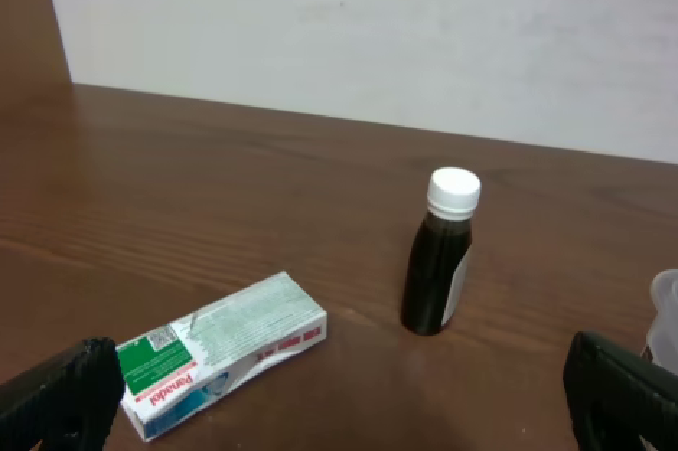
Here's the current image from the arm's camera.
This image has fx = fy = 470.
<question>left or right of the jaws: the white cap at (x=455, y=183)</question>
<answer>Right.</answer>
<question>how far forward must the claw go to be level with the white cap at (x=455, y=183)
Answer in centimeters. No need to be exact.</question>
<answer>18 cm.</answer>
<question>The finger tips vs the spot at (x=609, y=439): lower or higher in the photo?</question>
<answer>Higher.</answer>
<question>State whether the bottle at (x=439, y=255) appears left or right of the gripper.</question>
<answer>Right.</answer>
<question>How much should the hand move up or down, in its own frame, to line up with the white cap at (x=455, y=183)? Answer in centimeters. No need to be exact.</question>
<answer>Down by 4 cm.</answer>
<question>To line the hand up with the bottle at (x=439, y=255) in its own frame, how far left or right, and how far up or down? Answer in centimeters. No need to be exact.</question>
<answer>Right by 7 cm; down by 9 cm.</answer>
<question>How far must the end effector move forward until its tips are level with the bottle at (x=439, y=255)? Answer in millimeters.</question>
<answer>170 mm.</answer>
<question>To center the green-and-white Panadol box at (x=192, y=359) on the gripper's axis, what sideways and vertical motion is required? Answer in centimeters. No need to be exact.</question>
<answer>Left by 8 cm; down by 12 cm.</answer>
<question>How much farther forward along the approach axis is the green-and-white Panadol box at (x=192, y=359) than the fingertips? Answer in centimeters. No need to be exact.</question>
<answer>12 cm.</answer>
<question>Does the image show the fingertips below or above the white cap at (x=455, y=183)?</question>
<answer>Below.</answer>
